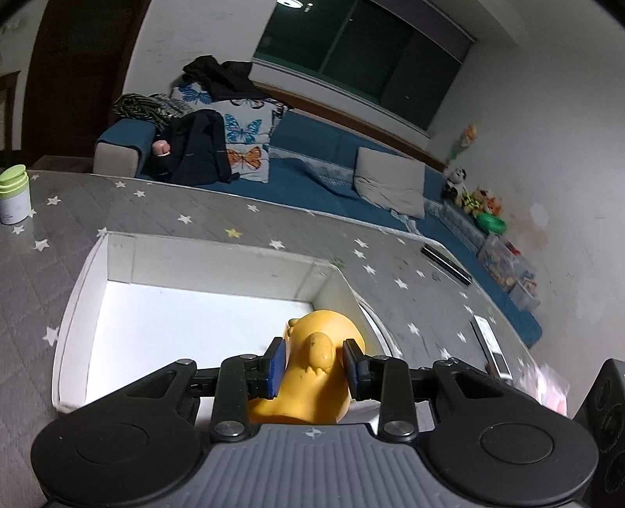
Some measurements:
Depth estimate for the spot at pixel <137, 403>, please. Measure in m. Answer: Around 0.062 metres
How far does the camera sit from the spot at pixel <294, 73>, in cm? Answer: Around 195.3 centimetres
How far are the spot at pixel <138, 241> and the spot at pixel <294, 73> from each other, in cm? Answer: Around 234.0 centimetres
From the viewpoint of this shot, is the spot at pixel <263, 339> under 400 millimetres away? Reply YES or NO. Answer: YES
